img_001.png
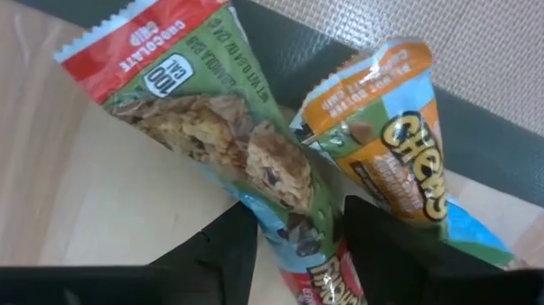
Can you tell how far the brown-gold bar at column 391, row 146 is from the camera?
2.9 in
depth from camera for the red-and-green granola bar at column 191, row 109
2.9 in
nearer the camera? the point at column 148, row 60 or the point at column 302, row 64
The point at column 148, row 60
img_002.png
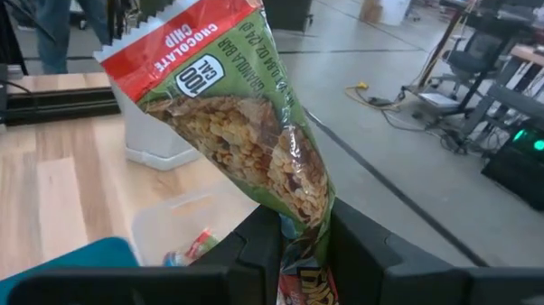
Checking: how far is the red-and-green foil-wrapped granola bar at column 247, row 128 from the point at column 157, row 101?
0.9 in
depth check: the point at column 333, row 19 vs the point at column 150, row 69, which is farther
The point at column 333, row 19
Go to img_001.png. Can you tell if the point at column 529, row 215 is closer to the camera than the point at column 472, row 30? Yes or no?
No
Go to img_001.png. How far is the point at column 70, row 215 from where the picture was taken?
4.1 in
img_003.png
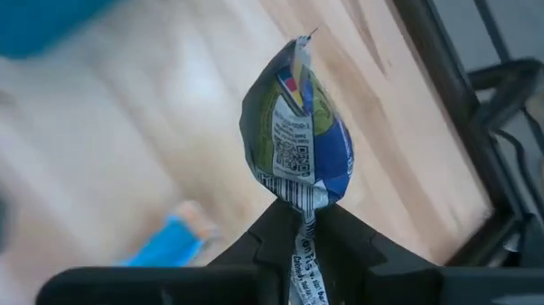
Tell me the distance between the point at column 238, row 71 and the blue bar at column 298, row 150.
6.1 in
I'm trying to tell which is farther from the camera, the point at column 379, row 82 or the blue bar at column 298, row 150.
The point at column 379, row 82
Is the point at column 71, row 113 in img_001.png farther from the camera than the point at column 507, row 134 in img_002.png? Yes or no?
No
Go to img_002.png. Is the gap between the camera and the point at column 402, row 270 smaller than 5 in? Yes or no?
Yes
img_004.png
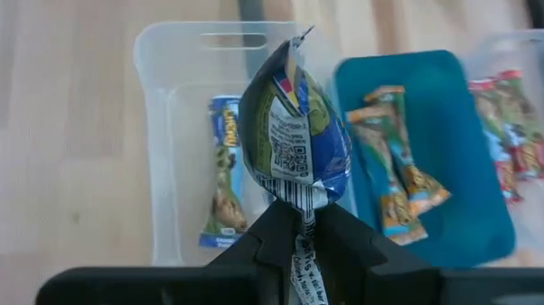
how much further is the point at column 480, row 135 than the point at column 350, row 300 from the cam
7.7 in
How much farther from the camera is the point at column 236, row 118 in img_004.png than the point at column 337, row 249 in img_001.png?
6.9 in
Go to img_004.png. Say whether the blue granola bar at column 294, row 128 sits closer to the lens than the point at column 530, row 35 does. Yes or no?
Yes
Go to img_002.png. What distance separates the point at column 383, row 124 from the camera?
103.3 in
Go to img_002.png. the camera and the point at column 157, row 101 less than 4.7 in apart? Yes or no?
Yes
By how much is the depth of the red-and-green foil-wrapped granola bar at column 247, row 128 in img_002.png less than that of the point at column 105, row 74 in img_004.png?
7.9 in
